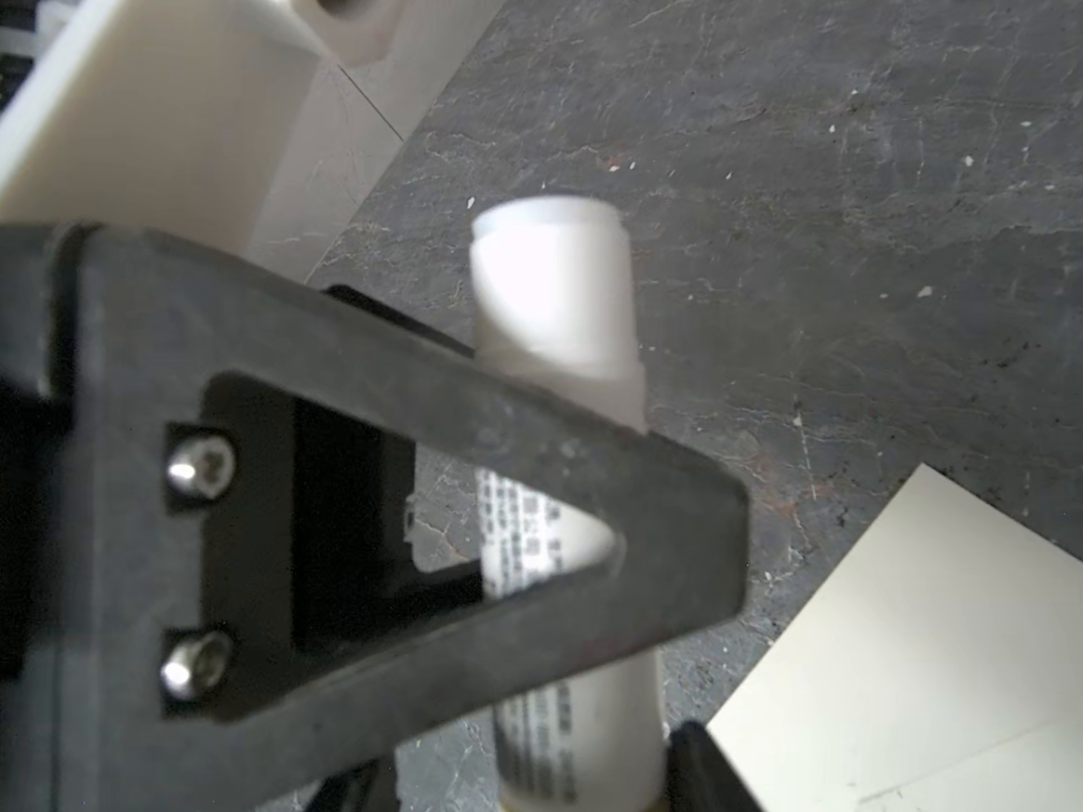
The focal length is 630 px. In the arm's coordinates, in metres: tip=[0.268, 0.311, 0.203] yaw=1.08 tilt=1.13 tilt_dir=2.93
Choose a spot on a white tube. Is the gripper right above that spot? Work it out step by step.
White tube: at (555, 372)
Where the gripper would land: (525, 747)
Error right in the image ~ 0.024 m
Error up in the image ~ 0.038 m
Image right, in the arm's axes = (cos(yaw), sin(yaw)) = (cos(1.08), sin(1.08)) = (0.471, 0.882)
Image up, in the arm's axes = (-sin(yaw), cos(yaw)) = (-0.882, 0.471)
Move = error right * image right + error up * image up = 0.024 * (0.471, 0.882) + 0.038 * (-0.882, 0.471) = (-0.022, 0.039) m
Target = tip + move = (0.268, 0.311) + (-0.022, 0.039) = (0.246, 0.350) m
Distance to move = sqrt((-0.022)**2 + 0.039**2) = 0.045 m
Lined up (within 0.02 m)? 0.045 >= 0.02, so no
